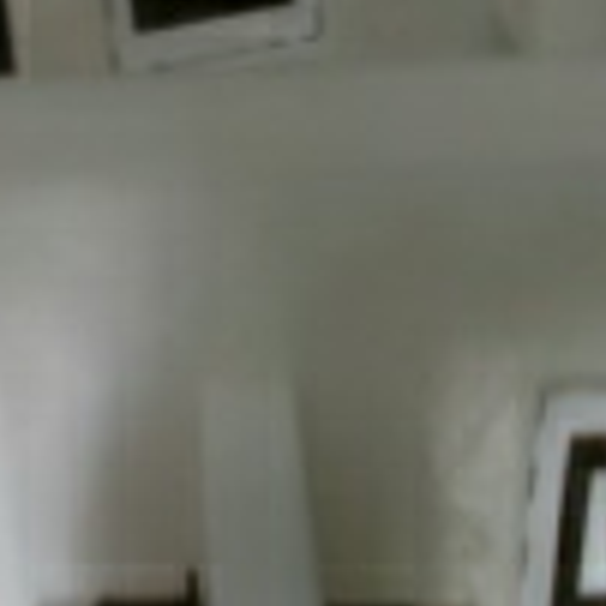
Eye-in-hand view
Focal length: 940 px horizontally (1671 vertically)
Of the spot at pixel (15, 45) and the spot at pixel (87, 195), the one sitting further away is the spot at pixel (15, 45).
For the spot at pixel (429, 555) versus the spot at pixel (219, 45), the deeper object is the spot at pixel (219, 45).
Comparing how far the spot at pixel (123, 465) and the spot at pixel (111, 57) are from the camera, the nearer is the spot at pixel (123, 465).
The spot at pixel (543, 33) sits 4.0 inches from the camera.
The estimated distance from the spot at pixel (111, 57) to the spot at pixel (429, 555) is 2.2 inches.
